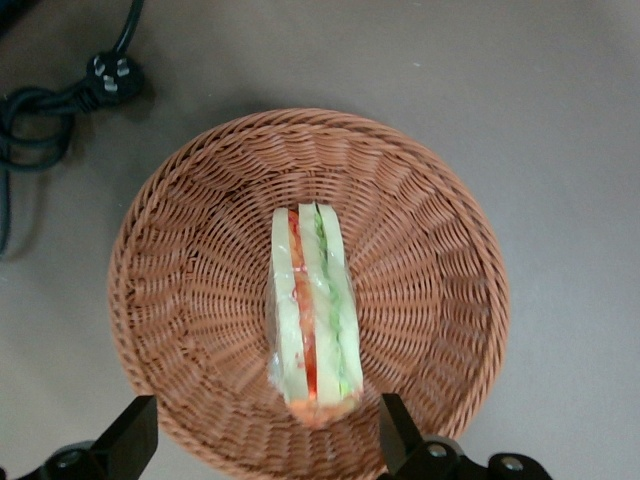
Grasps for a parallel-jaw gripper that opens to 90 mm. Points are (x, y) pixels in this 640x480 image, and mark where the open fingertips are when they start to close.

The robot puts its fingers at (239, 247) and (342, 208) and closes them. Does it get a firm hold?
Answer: No

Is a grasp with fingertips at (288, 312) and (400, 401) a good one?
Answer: No

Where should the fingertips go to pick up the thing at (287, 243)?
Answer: [[255, 332], [387, 368]]

